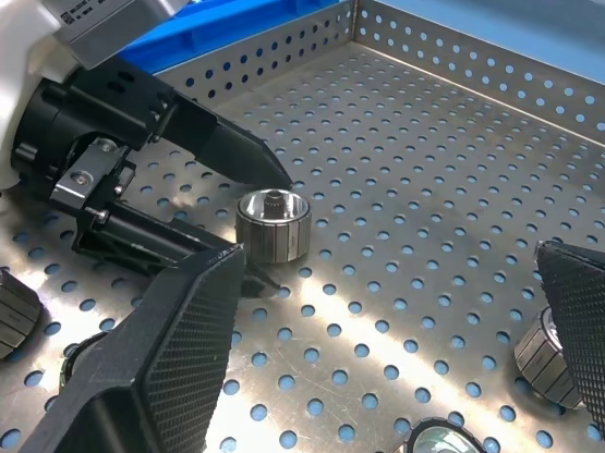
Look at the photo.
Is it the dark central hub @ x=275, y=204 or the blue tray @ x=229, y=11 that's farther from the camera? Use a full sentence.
Of the dark central hub @ x=275, y=204 and the blue tray @ x=229, y=11, the one sitting further away is the blue tray.
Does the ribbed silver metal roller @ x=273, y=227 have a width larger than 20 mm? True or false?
True.
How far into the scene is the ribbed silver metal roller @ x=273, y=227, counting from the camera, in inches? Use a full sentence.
The ribbed silver metal roller @ x=273, y=227 is at a depth of 8.5 in.
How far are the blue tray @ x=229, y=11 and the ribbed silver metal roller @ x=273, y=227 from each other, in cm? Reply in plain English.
Straight-line distance, the blue tray @ x=229, y=11 to the ribbed silver metal roller @ x=273, y=227: 21.0 cm.
